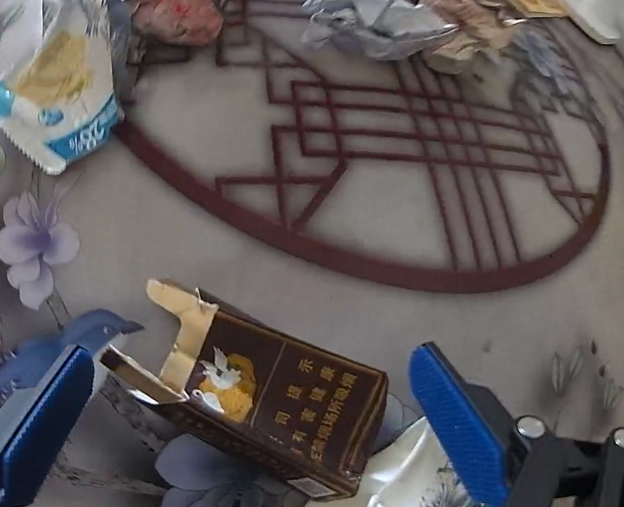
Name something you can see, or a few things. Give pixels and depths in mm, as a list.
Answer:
- torn brown cigarette box (269, 403): 117 mm
- blue-and-white snack bag (60, 87): 142 mm

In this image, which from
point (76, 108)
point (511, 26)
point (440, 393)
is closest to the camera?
point (440, 393)

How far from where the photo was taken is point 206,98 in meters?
0.173

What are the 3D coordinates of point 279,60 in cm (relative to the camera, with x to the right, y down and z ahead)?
(-1.5, -10.5, 19.3)

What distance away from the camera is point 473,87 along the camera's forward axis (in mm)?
224

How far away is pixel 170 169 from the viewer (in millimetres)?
156

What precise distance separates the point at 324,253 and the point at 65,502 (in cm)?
14.4

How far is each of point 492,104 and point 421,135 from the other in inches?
2.96

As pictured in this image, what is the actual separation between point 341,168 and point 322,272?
51 millimetres

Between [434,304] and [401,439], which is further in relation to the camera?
[434,304]

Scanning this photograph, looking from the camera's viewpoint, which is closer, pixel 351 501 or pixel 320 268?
pixel 351 501

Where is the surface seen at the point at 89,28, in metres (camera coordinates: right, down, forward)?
(-0.100, -0.105, 0.136)

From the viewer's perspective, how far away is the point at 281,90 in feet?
0.607

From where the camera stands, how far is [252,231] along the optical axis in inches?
6.08

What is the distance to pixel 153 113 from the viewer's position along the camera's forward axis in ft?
0.537

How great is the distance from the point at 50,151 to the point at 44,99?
0.028 m

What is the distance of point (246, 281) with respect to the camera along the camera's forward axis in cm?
14.7

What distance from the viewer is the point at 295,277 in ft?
0.498
